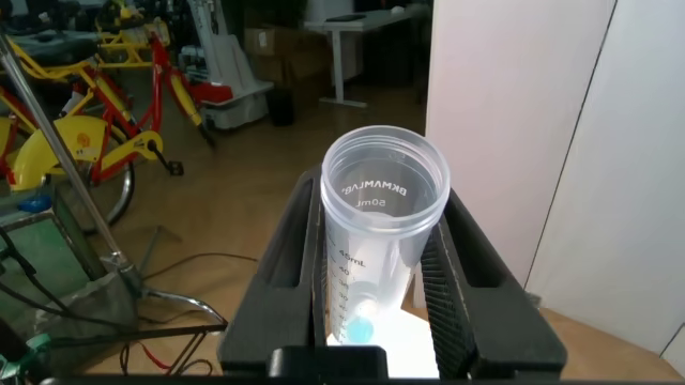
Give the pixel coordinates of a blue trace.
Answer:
(359, 330)

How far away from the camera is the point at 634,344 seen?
42.64 inches

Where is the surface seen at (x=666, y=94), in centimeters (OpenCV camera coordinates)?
(74.2, -21.7, 77.2)

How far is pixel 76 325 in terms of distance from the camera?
3.821ft

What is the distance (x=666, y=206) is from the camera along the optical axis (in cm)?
86.4

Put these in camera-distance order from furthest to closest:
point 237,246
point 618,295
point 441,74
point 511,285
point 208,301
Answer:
1. point 237,246
2. point 208,301
3. point 618,295
4. point 441,74
5. point 511,285

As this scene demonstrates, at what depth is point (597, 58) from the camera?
2.674ft

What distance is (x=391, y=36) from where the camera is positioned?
10.839ft

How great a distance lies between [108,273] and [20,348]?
699 millimetres

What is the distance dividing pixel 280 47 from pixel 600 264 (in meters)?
2.72

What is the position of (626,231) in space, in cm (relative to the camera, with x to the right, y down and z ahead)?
(80.2, 11.1, 94.5)

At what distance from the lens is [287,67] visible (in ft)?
10.00

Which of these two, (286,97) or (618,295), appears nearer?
(618,295)

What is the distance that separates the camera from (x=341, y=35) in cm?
328.1

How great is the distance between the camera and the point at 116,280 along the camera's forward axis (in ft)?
4.13

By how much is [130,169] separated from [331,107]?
5.782 ft

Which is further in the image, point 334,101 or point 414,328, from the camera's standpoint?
point 334,101

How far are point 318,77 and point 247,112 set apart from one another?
0.77m
